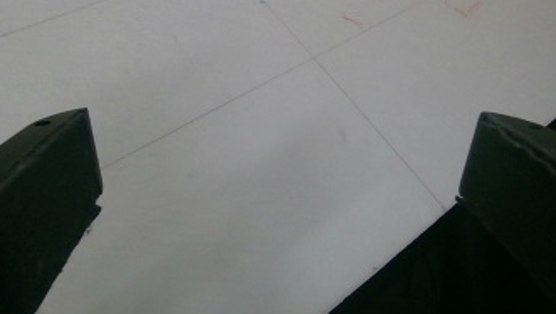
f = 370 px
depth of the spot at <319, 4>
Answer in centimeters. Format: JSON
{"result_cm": 23.0}
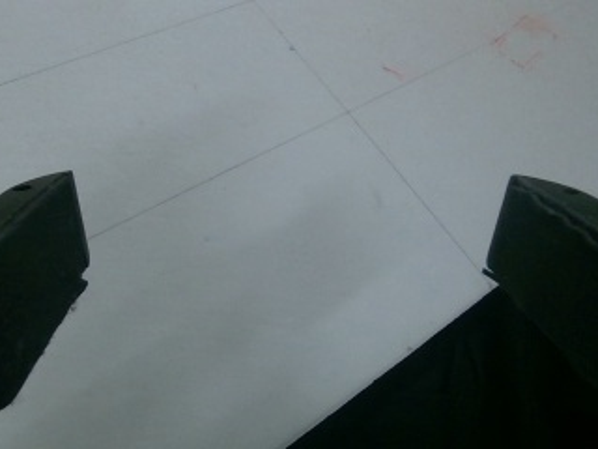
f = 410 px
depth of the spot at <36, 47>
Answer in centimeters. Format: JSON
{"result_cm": 19.2}
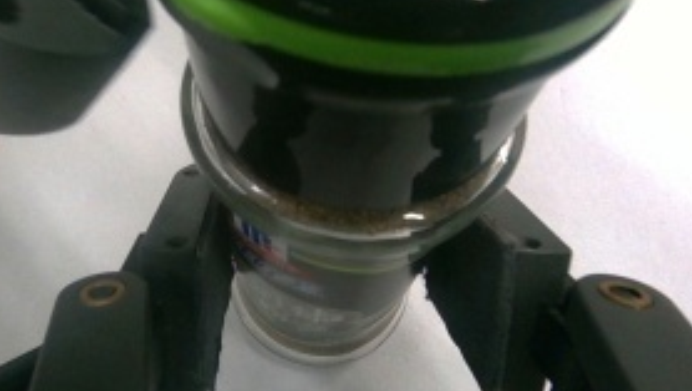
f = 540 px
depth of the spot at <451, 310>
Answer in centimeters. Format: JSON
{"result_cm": 8.8}
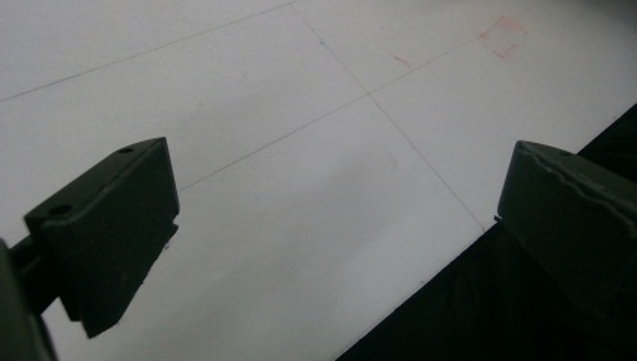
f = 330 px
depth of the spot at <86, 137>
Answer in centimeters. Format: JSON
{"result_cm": 16.9}
